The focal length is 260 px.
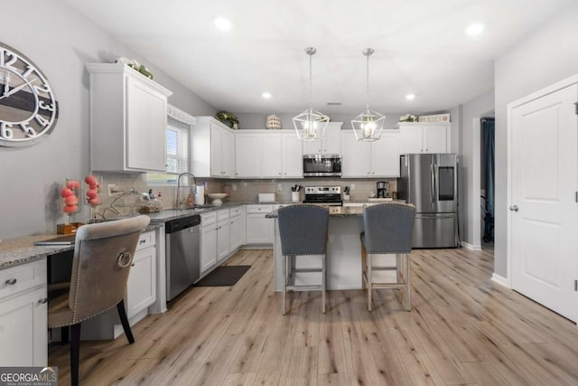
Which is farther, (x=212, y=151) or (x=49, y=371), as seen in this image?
(x=212, y=151)

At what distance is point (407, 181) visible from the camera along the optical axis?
505cm

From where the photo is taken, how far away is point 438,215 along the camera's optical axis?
16.0 feet

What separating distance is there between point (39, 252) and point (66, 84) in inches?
61.9

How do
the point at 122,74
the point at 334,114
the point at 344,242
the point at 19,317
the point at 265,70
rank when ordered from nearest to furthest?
the point at 19,317 → the point at 122,74 → the point at 344,242 → the point at 265,70 → the point at 334,114

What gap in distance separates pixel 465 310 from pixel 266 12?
3335 millimetres

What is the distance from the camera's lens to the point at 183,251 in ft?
9.41

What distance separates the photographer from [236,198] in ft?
18.8

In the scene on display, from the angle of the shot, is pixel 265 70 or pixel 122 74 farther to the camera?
pixel 265 70

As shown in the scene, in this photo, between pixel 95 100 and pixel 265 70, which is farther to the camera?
pixel 265 70

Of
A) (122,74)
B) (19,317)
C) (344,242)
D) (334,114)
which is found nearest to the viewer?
(19,317)

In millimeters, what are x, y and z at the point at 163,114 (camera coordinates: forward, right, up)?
(3064, -1462, 919)

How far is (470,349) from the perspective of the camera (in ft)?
6.23

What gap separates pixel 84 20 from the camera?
241 centimetres

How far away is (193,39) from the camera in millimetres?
2803

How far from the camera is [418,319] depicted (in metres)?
2.34

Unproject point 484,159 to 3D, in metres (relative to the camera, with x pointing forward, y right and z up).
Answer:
(5.88, 4.39, 0.75)

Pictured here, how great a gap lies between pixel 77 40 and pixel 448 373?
153 inches

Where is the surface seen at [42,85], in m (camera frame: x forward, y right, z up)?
(2.02, -1.89, 0.83)

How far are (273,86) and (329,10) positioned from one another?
6.21 feet

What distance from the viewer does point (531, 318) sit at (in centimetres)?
233

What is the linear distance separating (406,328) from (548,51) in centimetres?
293

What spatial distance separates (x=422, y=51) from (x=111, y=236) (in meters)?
3.58
